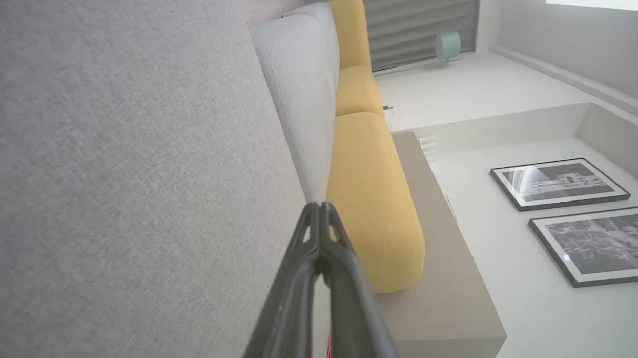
When you look at this photo, can you tell me which of the two, the surface at [420, 164] or the surface at [403, 96], is positioned farther away from the camera that took it? Answer in a sentence.

Between the surface at [420, 164] and the surface at [403, 96], the one lying at greater depth is the surface at [403, 96].

Need to know the nearer one: the surface at [256, 138] or the surface at [217, 228]. Answer in a sentence.

Comparing how far the surface at [256, 138] and the surface at [217, 228] are from the camera, the nearer is the surface at [217, 228].

How far off is the surface at [172, 340] from whoever took this picture (millimetres)? Answer in a sentence.

Seen from the camera, the surface at [172, 340] lies at a depth of 163 millimeters.

Find the depth of the surface at [139, 83]. (Unit: millimetres) Answer in a sentence.

The z-distance from the camera to the surface at [139, 83] is 162 millimeters.

So how far away from us is the surface at [135, 64] in this picture (millimetres)? Answer in a sentence.

The surface at [135, 64] has a depth from the camera of 162 millimeters.

Tell me the distance between the surface at [256, 138] and the surface at [172, 340]. (Unit: millimetres) Answer in a sentence.

The distance from the surface at [256, 138] to the surface at [172, 340] is 225 millimeters.

What's the length of the vector from the surface at [135, 64] to the surface at [139, 83] (millimetres)? Answer in a sentence.

Between the surface at [135, 64] and the surface at [139, 83], the distance is 13 millimeters.

